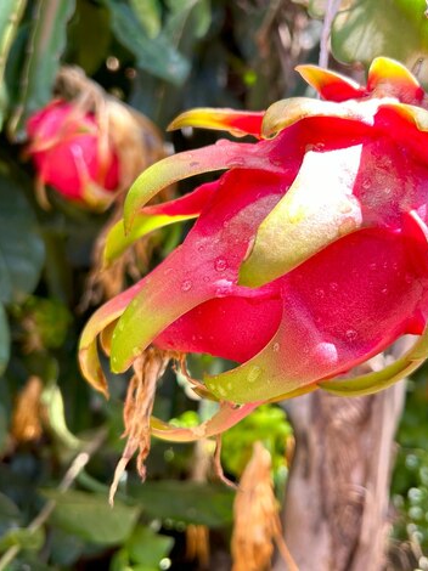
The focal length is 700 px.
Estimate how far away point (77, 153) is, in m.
0.688
